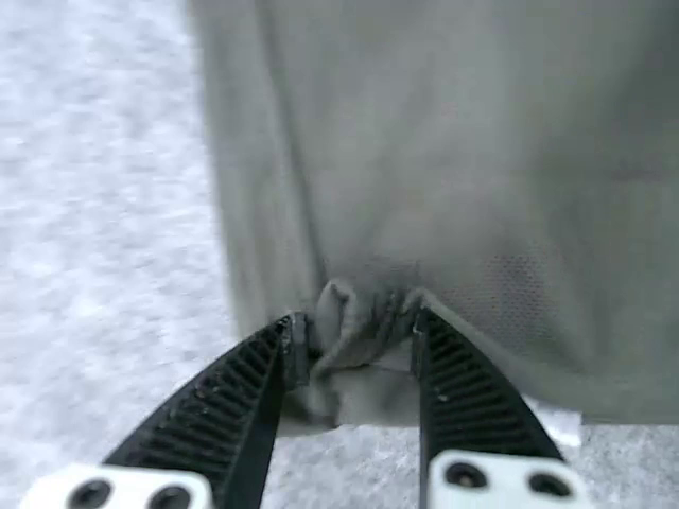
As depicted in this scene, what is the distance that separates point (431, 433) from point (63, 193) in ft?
0.383

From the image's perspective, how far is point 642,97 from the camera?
0.391 ft

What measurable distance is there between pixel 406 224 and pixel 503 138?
33 mm

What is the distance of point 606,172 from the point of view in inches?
4.89

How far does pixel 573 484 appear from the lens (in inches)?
2.85

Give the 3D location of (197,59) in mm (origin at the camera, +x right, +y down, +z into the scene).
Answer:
(-34, -50, 127)

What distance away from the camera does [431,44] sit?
12.2cm

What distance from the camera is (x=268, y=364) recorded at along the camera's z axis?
0.360 feet

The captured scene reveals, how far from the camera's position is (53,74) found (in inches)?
5.08

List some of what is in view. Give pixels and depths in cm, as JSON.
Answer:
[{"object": "olive shirt", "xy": [446, 159], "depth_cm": 12.6}]

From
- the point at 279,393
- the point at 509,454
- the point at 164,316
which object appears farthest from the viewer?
the point at 164,316

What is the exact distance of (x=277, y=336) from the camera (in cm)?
12.0

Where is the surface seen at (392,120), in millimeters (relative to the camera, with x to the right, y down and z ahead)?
(16, -33, 124)

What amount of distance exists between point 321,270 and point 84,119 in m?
0.077

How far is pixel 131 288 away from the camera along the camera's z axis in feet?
0.469

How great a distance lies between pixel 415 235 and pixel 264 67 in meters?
0.060

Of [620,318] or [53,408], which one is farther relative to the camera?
[53,408]

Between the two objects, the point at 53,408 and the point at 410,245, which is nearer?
the point at 410,245
